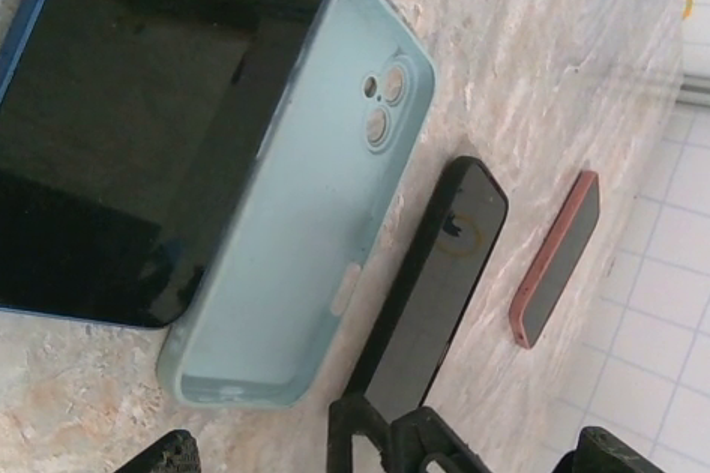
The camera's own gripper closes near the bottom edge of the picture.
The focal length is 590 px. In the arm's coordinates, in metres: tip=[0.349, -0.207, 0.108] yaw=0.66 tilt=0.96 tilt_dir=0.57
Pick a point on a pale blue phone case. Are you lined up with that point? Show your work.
Pale blue phone case: pixel (251, 340)
Spot straight below the gripper: (69, 281)
Offset right in the picture ≈ 0.057 m
Offset up in the picture ≈ -0.059 m
Picture right, in the arm's axes = (cos(yaw), sin(yaw)) = (cos(0.66), sin(0.66)) = (0.790, 0.613)
Picture up, in the arm's axes = (-sin(yaw), cos(yaw)) = (-0.613, 0.790)
Move = offset right * picture right + offset up * picture up = 0.057 * (0.790, 0.613) + (-0.059) * (-0.613, 0.790) = (0.081, -0.012) m
Goal = tip + move = (0.349, -0.207) + (0.081, -0.012) = (0.430, -0.219) m
Distance to move = sqrt(0.081^2 + (-0.012)^2) = 0.082 m
Lined up (within 0.02 m)? 0.082 >= 0.02, so no
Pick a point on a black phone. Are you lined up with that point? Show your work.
Black phone: pixel (464, 215)
Spot straight below the gripper: (69, 281)
Offset right in the picture ≈ 0.192 m
Offset up in the picture ≈ -0.063 m, after correcting for the viewing angle (in raw pixels, the point is above the landing spot)
Picture right, in the arm's axes = (cos(yaw), sin(yaw)) = (cos(0.66), sin(0.66)) = (0.790, 0.613)
Picture up, in the arm's axes = (-sin(yaw), cos(yaw)) = (-0.613, 0.790)
Move = offset right * picture right + offset up * picture up = 0.192 * (0.790, 0.613) + (-0.063) * (-0.613, 0.790) = (0.190, 0.068) m
Goal = tip + move = (0.349, -0.207) + (0.190, 0.068) = (0.539, -0.139) m
Distance to move = sqrt(0.190^2 + 0.068^2) = 0.202 m
Lined up (within 0.02 m)? 0.202 >= 0.02, so no
